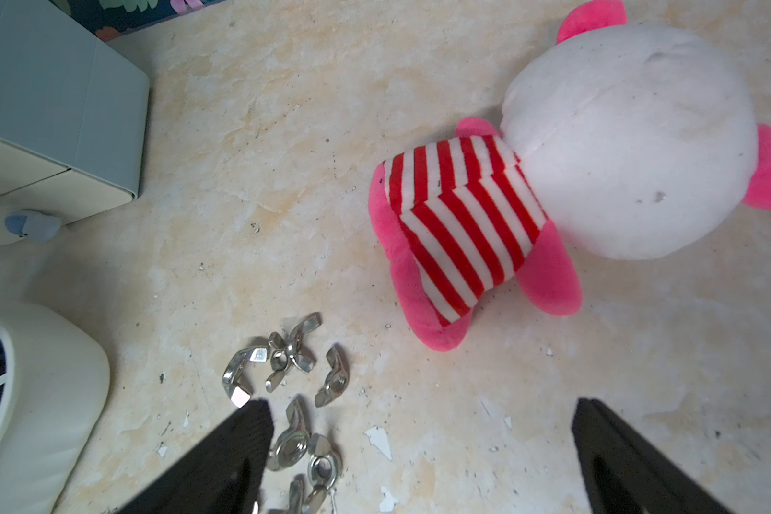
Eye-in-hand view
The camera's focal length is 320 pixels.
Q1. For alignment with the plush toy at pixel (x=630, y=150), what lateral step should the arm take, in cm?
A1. 9.0cm to the right.

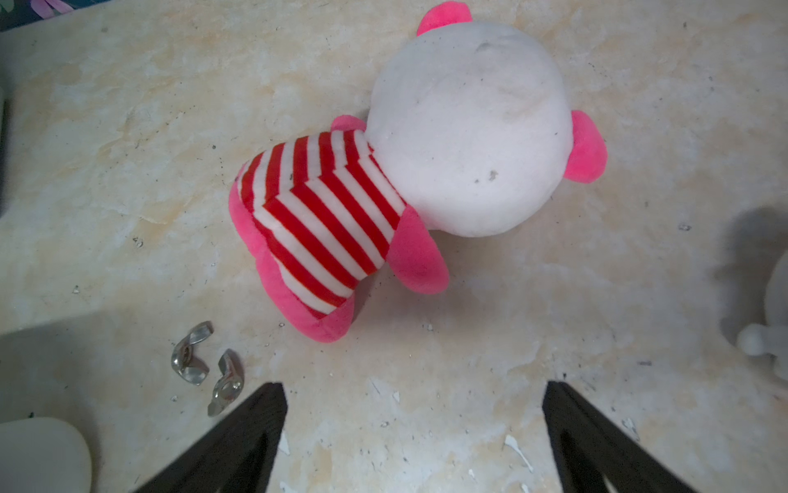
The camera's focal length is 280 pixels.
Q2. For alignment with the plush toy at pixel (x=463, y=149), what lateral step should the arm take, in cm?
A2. 2.5cm to the right.

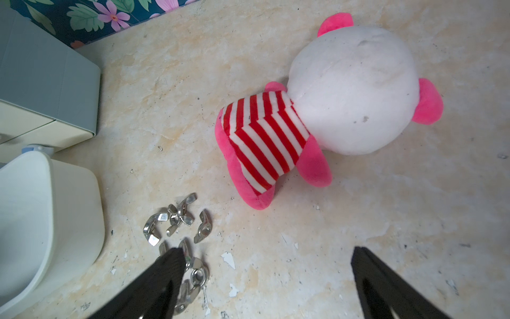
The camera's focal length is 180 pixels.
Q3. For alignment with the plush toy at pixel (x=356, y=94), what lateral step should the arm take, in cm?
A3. 7.1cm to the right.

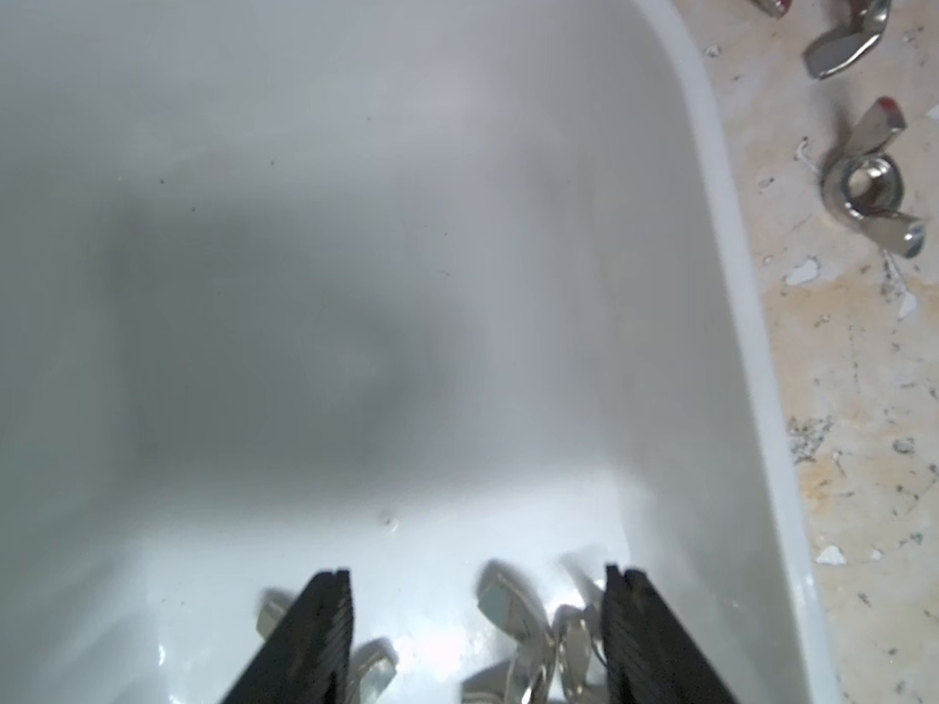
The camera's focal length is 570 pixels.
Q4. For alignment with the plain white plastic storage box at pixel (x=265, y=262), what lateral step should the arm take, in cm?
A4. 6.4cm to the left.

